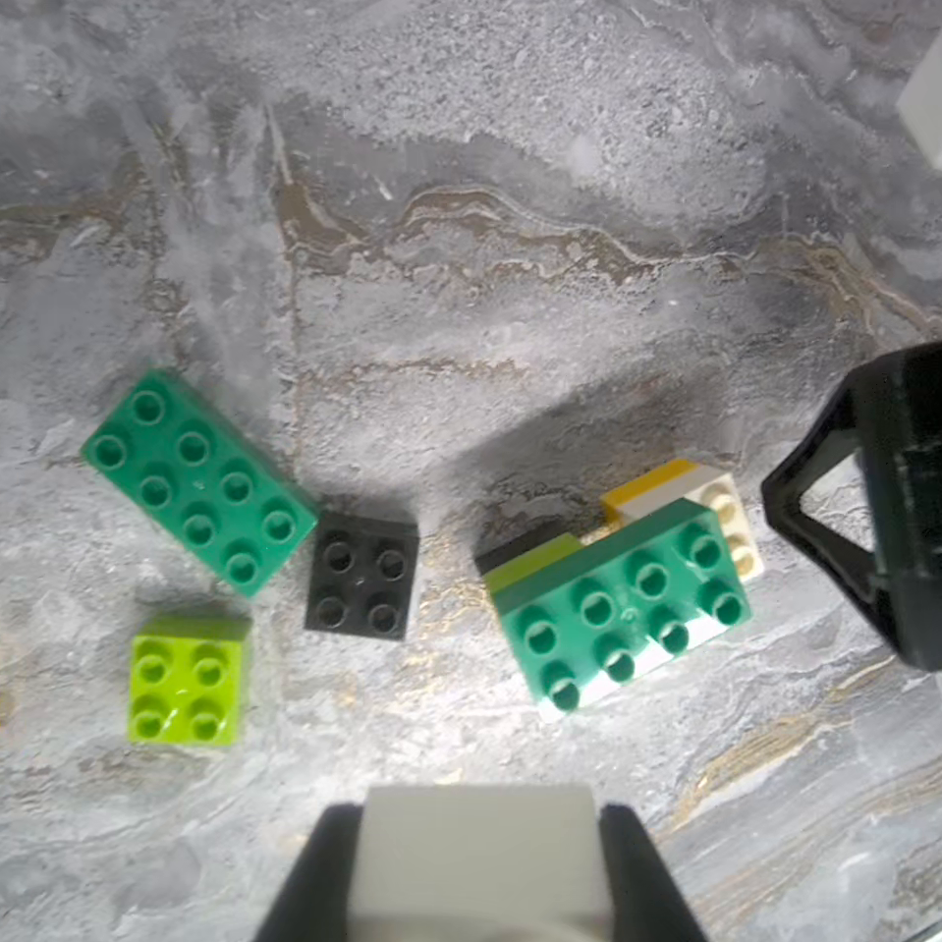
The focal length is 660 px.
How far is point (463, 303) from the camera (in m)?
0.217
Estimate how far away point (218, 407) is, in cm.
21.2
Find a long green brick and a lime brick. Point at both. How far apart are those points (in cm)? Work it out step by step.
Long green brick: pixel (167, 450), depth ≈ 19.4 cm
Lime brick: pixel (187, 655), depth ≈ 20.3 cm
Difference across the image ≈ 5.8 cm
Depth difference = 20.3 − 19.4 = 0.9 cm
Straight-line distance = √(difference across the image² + depth difference²) = √(5.8² + 0.9²) = 5.9 cm
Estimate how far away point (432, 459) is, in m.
0.223
